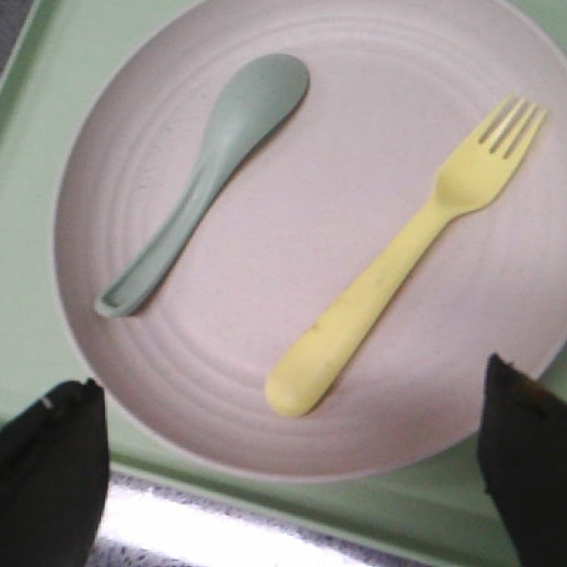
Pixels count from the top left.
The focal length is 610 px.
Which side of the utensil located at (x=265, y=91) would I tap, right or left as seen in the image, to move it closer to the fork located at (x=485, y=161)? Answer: Left.
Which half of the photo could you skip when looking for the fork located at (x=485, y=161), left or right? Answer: Left.
